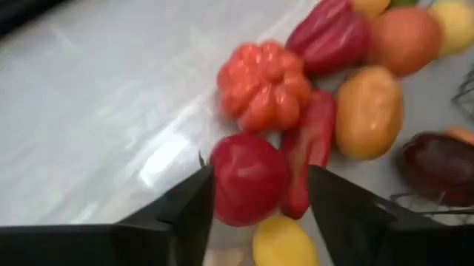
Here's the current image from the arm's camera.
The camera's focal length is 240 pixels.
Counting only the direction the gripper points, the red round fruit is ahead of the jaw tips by 4 centimetres.
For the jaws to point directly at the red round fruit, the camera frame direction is down.
